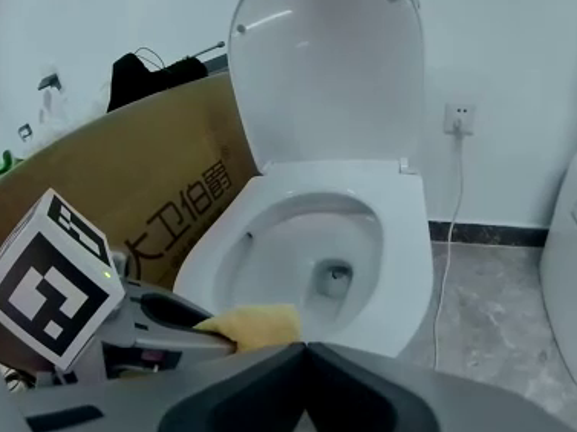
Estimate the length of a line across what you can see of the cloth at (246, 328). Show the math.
Physical size ~ 7.8 cm
Edge pixels: (216, 333), (299, 320)
Size in pixels = sqrt((299 - 216)**2 + (333 - 320)**2) = 84 px
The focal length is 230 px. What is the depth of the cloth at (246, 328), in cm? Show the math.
Depth = focal length * physical size / size in pixels = 230 * 7.8 / 84 = 21.4 cm
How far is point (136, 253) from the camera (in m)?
0.360
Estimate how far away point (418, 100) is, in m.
0.334
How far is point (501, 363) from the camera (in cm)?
44.5
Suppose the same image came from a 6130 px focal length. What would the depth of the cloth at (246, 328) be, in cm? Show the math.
Depth = focal length * physical size / size in pixels = 6130 * 7.8 / 84 = 569.2 cm
